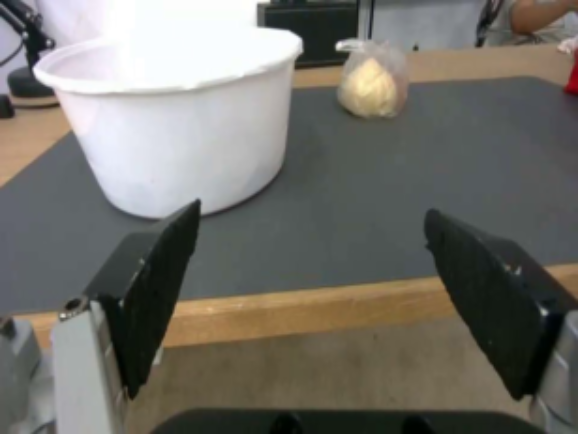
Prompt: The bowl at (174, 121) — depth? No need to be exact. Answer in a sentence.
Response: Along the camera's viewing axis, the bowl at (174, 121) is 19 centimetres out.

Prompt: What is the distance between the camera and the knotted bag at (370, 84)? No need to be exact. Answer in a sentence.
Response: The camera sees the knotted bag at (370, 84) at a depth of 38 centimetres.

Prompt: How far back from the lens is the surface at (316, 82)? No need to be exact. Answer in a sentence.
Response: Looking through the camera, the surface at (316, 82) is about 54 centimetres away.

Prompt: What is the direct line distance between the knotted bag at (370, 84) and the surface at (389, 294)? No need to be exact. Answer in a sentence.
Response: The distance from the knotted bag at (370, 84) to the surface at (389, 294) is 25 centimetres.

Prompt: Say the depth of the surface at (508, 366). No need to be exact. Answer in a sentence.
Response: Relative to the camera, the surface at (508, 366) sits at a depth of 8 centimetres.

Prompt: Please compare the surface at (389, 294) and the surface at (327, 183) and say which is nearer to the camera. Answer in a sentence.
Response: Of the two, the surface at (389, 294) and the surface at (327, 183), the one nearest the camera is the surface at (389, 294).

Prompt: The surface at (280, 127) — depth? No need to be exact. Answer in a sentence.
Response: The camera sees the surface at (280, 127) at a depth of 26 centimetres.

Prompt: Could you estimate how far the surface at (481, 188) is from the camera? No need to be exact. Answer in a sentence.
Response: From where the picture was taken, the surface at (481, 188) is about 28 centimetres away.

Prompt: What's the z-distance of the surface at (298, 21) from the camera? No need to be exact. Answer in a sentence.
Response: From the viewpoint of this photo, the surface at (298, 21) is 59 centimetres away.

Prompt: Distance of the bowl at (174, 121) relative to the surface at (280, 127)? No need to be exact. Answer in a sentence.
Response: The distance of the surface at (280, 127) from the bowl at (174, 121) is about 10 centimetres.

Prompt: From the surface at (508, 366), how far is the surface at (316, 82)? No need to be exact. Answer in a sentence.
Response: The Euclidean distance from the surface at (508, 366) to the surface at (316, 82) measures 51 centimetres.

